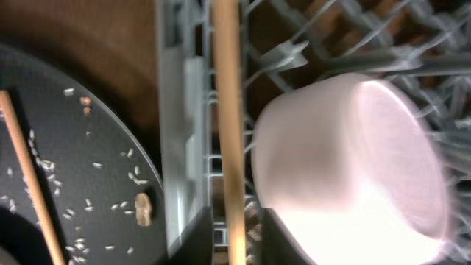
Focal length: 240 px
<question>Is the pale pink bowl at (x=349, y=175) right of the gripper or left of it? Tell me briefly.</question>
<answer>Right.</answer>
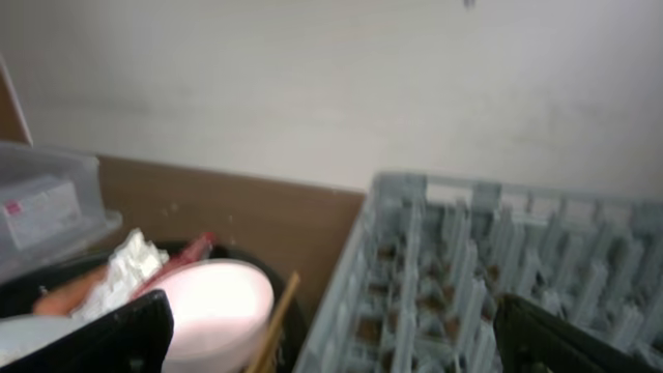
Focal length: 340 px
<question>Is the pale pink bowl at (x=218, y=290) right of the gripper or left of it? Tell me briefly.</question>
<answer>Left.</answer>
